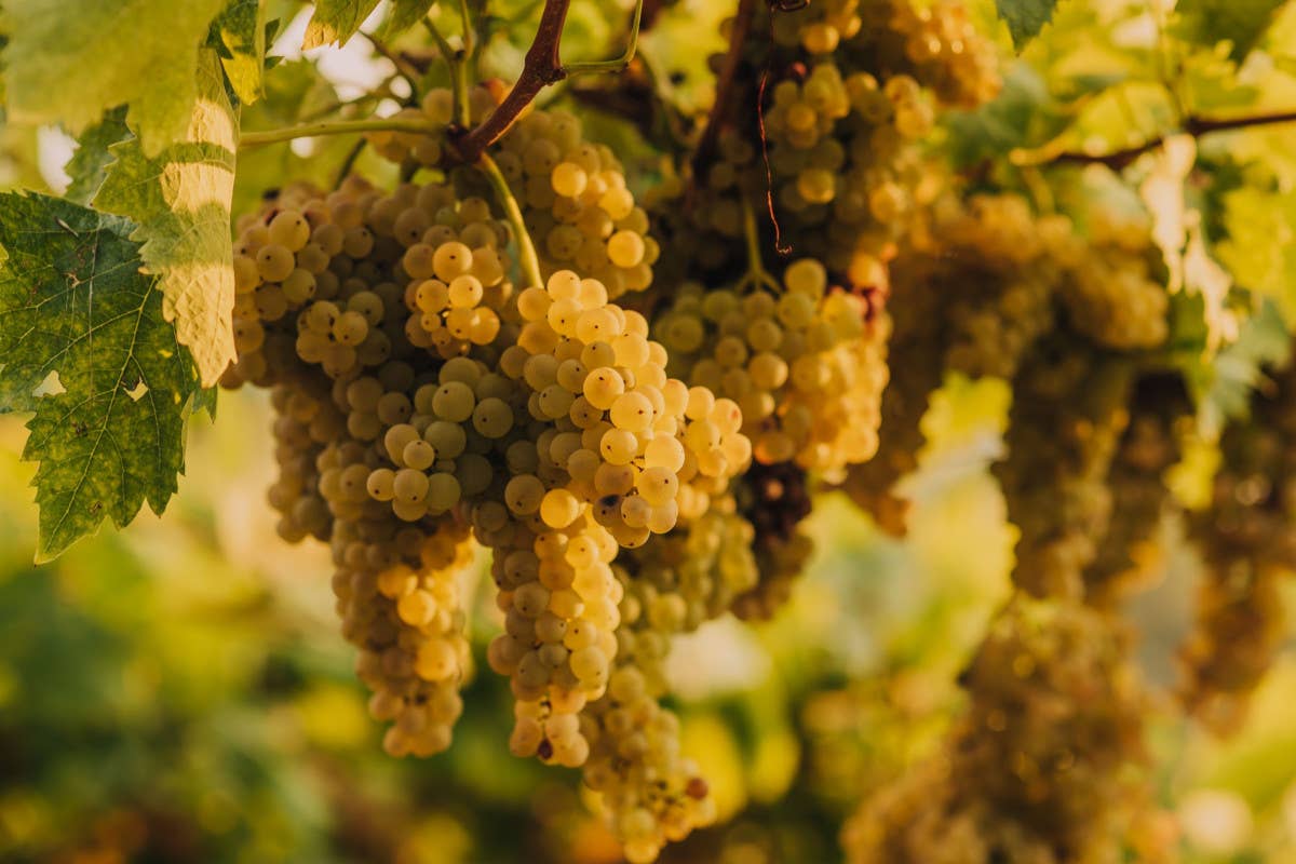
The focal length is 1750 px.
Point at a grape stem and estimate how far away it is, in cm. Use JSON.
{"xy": [335, 130], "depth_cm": 67.1}
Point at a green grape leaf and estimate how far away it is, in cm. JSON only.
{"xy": [186, 220], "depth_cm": 61.1}
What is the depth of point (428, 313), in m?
0.65
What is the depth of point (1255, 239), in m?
0.88
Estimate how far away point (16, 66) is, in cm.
55.5
